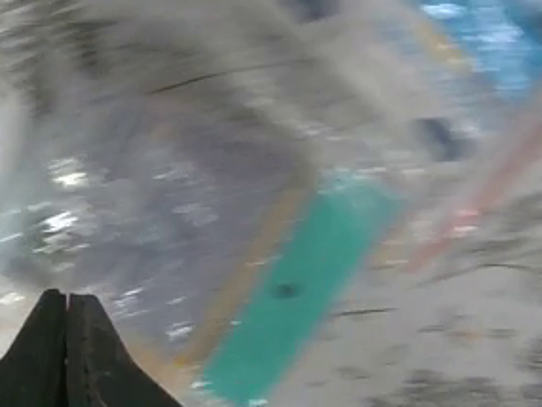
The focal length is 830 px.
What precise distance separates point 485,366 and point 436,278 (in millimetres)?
30

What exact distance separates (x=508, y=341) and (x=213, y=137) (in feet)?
0.327

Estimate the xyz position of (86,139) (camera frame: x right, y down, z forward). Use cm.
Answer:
(-5.2, -1.8, 22.8)

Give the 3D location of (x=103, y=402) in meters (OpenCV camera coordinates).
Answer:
(-0.019, 0.023, 0.092)

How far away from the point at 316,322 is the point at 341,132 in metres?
0.055

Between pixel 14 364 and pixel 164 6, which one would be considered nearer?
pixel 14 364

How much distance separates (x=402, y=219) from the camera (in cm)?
23.8

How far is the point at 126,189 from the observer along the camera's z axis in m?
0.232

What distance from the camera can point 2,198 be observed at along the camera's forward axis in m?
0.230

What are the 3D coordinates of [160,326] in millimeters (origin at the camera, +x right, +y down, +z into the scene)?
(-33, 36, 242)

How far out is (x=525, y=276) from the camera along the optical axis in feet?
0.802

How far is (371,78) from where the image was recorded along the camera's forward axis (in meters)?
0.228

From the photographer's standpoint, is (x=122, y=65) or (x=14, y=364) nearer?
(x=14, y=364)

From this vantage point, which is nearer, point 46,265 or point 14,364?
point 14,364

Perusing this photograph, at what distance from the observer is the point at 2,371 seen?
0.328ft

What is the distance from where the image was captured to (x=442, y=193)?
0.237 m

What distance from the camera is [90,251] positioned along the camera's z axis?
0.235 m

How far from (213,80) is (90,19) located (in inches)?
1.48

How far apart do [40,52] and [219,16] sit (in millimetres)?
50

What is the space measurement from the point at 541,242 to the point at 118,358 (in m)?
0.162

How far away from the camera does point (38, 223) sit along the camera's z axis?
0.233m
